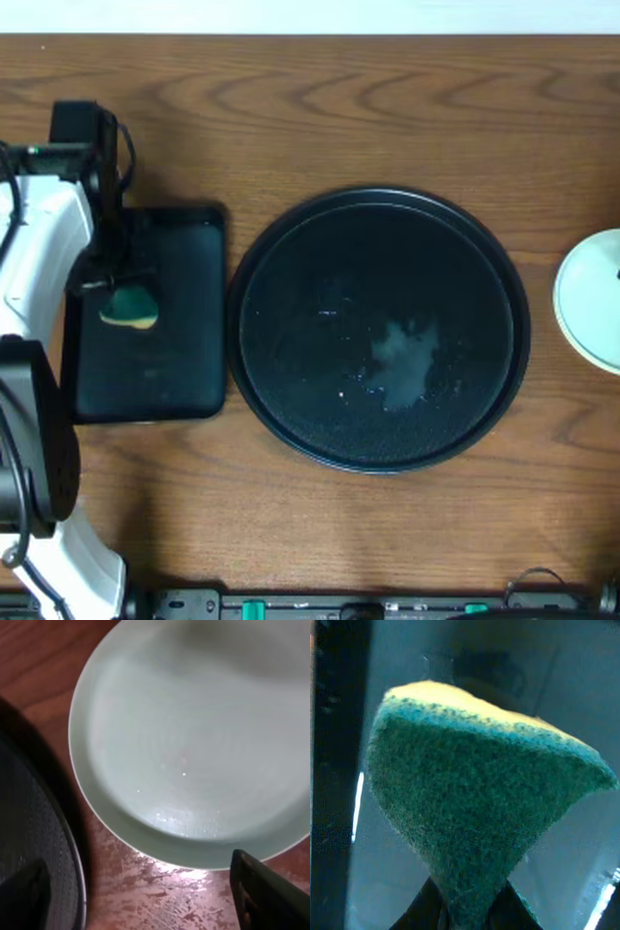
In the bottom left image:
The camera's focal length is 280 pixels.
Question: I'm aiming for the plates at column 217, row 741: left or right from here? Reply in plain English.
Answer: Relative to the gripper, the plates at column 217, row 741 are on the right.

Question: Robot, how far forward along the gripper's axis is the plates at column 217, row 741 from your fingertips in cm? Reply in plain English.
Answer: Depth-wise, along the approach, the plates at column 217, row 741 lie in front of the fingers by 12.4 centimeters.

